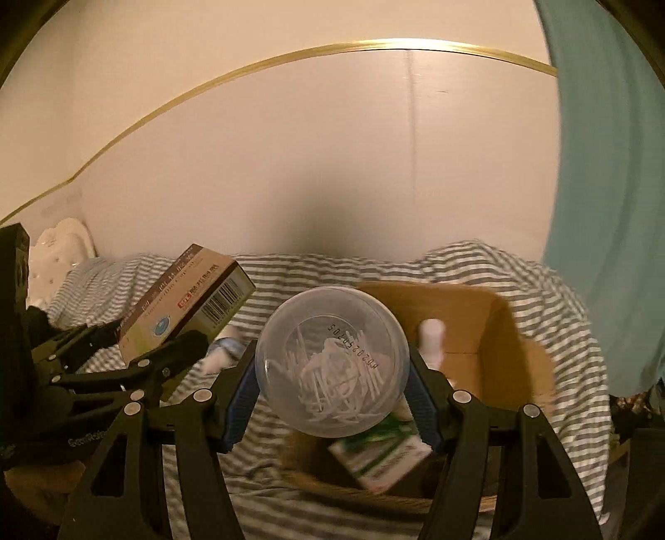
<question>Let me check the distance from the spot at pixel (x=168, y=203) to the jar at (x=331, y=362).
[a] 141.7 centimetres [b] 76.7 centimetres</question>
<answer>b</answer>
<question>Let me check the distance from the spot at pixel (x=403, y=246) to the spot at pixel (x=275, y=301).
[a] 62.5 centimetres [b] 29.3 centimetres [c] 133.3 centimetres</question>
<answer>b</answer>
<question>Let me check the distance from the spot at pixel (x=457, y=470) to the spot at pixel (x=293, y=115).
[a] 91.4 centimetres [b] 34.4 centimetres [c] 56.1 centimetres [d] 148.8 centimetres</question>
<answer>c</answer>
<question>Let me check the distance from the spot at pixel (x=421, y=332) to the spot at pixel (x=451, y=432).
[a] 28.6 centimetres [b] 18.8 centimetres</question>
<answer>a</answer>
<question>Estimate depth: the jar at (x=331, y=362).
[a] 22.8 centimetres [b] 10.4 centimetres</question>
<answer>b</answer>
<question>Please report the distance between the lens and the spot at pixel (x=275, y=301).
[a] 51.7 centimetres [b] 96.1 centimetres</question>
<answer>a</answer>
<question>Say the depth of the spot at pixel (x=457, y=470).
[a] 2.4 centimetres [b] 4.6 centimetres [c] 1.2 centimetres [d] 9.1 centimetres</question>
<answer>b</answer>
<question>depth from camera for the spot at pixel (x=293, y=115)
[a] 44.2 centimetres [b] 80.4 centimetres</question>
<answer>a</answer>
